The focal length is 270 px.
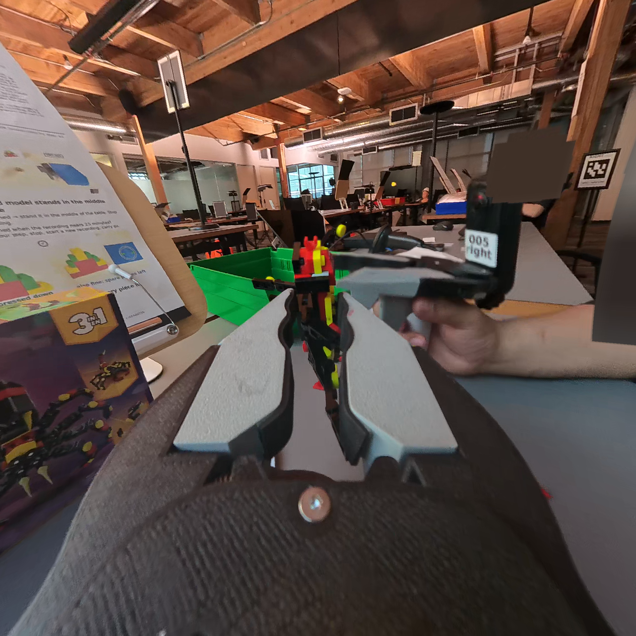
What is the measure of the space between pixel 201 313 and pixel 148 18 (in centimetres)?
557.5

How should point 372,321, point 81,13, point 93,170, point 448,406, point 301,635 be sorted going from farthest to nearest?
1. point 81,13
2. point 93,170
3. point 372,321
4. point 448,406
5. point 301,635

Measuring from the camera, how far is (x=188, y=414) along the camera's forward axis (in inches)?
2.77

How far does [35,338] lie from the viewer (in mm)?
166

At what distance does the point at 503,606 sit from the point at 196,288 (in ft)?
1.272

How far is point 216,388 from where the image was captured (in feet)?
0.257

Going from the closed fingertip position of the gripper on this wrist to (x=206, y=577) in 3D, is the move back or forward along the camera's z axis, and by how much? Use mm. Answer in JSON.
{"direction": "back", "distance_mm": 111}

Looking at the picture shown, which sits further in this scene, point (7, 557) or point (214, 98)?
point (214, 98)

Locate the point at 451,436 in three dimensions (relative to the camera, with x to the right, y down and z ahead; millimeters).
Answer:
(33, 29, 65)

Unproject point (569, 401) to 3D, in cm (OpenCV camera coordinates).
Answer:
(23.7, 7.9, 25.2)

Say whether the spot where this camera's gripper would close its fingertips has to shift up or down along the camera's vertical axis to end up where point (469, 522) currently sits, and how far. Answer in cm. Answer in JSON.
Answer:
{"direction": "down", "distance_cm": 5.1}

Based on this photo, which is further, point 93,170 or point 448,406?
point 93,170

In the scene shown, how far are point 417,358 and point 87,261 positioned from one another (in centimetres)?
34.1

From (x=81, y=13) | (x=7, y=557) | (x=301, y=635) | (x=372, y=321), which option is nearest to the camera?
(x=301, y=635)

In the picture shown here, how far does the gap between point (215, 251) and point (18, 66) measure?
1834 millimetres

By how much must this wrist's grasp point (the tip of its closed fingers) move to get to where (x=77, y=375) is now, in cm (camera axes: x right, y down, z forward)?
(-16.9, 5.5, 3.6)

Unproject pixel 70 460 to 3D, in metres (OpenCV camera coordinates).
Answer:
(-0.178, 0.103, 0.191)

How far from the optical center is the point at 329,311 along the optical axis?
0.131 metres

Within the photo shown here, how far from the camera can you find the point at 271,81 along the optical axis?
3.879 m

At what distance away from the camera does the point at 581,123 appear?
2.511 metres

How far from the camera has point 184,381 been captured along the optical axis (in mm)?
80

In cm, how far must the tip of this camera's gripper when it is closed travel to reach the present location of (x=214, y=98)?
589.4

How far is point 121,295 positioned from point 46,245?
0.241 feet

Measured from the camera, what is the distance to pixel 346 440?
7.7 centimetres

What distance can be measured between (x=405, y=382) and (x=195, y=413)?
0.196 ft

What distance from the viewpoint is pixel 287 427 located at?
0.253 ft
